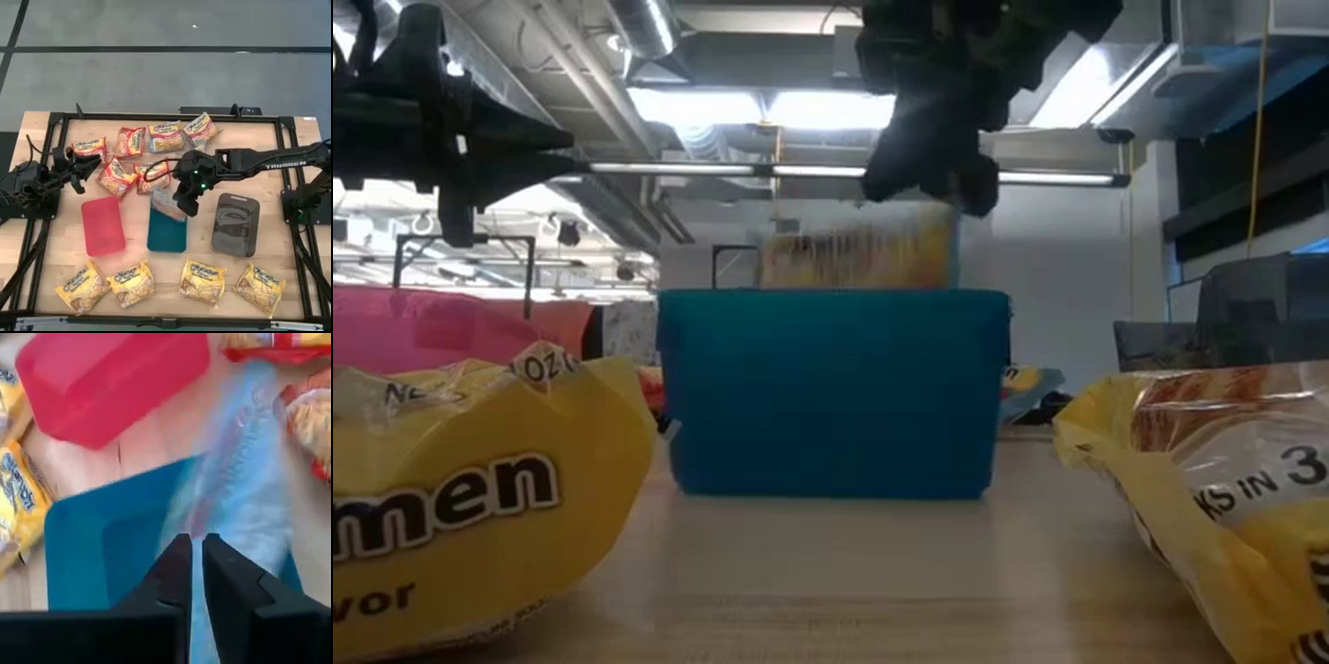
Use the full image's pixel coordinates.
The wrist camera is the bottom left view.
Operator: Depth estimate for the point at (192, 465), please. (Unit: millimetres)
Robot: 242 mm
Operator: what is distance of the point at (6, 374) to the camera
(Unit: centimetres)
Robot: 37.6 cm
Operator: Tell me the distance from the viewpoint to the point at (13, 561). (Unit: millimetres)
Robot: 321 mm
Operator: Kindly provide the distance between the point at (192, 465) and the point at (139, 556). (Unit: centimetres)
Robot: 10.4 cm
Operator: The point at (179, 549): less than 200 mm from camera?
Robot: yes
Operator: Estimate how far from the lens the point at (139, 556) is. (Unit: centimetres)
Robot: 28.7 cm
